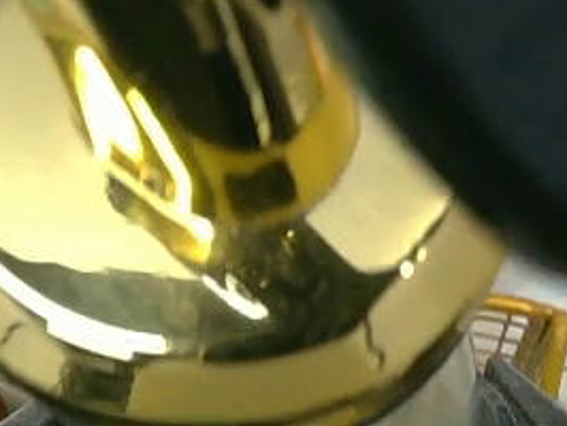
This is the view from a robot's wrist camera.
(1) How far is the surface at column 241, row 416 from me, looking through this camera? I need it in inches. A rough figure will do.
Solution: 3 inches from the camera.
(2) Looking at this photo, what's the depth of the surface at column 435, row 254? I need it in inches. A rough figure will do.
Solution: That's 3 inches.
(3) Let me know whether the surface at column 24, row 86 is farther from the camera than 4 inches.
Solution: no
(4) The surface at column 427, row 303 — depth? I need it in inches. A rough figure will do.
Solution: The camera is 3 inches from the surface at column 427, row 303.
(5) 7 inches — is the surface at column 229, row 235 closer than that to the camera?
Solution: yes
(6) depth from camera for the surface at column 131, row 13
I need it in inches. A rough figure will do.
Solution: It's about 3 inches away.
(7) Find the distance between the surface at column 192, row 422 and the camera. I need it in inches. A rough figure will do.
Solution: Around 3 inches.
